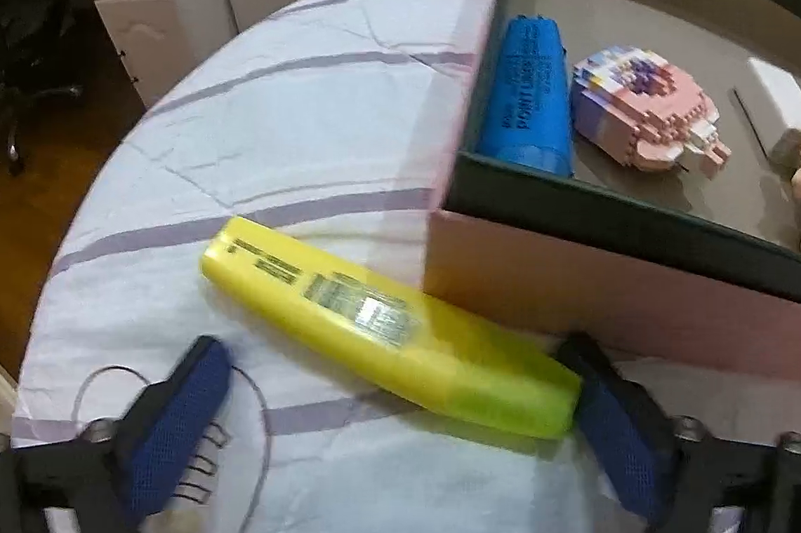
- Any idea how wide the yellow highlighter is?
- 2.4 cm
